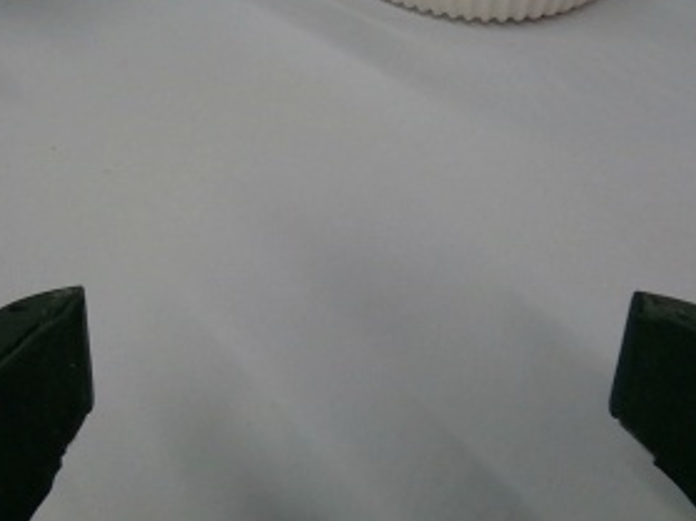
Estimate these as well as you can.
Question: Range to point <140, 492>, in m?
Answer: 0.120 m.

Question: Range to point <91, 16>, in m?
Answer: 0.265 m.

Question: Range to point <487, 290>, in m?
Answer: 0.154 m.

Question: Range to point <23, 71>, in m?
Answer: 0.235 m.

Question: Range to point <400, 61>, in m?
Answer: 0.226 m.

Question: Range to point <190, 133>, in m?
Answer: 0.202 m.

